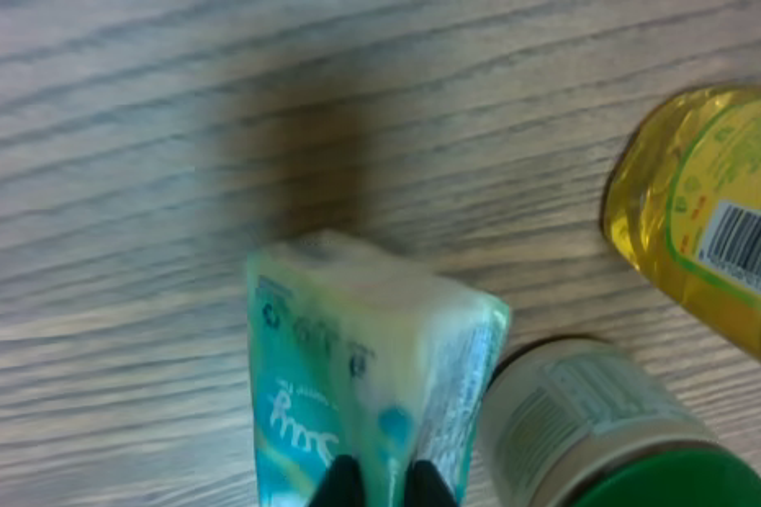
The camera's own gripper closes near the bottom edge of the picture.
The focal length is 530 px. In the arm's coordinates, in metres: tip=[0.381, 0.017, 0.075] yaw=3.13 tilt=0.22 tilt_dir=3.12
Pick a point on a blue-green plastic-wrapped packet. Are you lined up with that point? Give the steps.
Blue-green plastic-wrapped packet: pixel (377, 337)
Spot straight below the gripper: (398, 486)
Gap right in the picture ≈ -0.002 m
Gap up in the picture ≈ 0.028 m
Picture right, in the arm's axes = (cos(yaw), sin(yaw)) = (cos(3.13), sin(3.13)) = (-1.000, 0.012)
Picture up, in the arm's axes = (-sin(yaw), cos(yaw)) = (-0.012, -1.000)
Move = gap right × picture right + gap up × picture up = -0.002 × (-1.000, 0.012) + 0.028 × (-0.012, -1.000) = (0.002, -0.028) m
Goal = tip + move = (0.381, 0.017) + (0.002, -0.028) = (0.383, -0.011) m
Distance to move = √(0.002² + (-0.028)²) = 0.028 m
Lined up (within 0.02 m)? 0.028 ≥ 0.02, so no
